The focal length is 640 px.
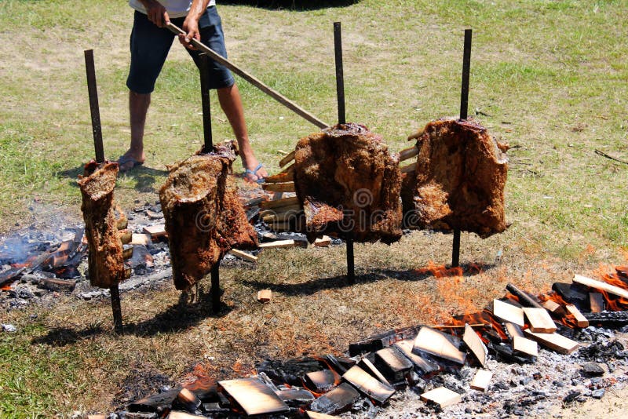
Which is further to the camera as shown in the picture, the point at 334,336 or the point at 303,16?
the point at 303,16

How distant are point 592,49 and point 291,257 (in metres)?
8.57

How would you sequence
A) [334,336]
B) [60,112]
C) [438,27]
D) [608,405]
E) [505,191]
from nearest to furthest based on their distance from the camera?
[608,405]
[334,336]
[505,191]
[60,112]
[438,27]

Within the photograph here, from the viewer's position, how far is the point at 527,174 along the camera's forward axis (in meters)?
7.07

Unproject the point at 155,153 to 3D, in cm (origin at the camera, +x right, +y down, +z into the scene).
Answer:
(-188, -67, 764)

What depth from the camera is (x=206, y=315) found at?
4449mm

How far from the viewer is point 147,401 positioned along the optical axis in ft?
11.5

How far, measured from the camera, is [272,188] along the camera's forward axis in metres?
5.32

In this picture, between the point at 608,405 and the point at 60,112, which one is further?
the point at 60,112

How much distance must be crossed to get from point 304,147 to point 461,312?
159 centimetres

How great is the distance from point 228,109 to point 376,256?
103 inches

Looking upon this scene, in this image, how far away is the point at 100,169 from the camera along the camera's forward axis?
3.87m

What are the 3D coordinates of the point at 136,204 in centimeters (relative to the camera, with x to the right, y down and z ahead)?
(-174, -5, 630)

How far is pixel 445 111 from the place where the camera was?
9.06m

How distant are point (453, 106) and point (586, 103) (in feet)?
6.29

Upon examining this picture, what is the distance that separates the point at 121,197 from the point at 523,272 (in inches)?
153

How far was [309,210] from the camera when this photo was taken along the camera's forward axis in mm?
4484

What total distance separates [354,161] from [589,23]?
1010cm

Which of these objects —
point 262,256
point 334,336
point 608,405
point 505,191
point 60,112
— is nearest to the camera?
point 608,405

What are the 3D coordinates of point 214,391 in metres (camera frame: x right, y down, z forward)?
(-0.55, 1.02, 3.60)

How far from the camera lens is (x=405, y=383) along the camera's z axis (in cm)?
379

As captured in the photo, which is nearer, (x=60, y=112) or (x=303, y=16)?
(x=60, y=112)

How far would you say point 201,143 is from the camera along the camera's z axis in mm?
8039
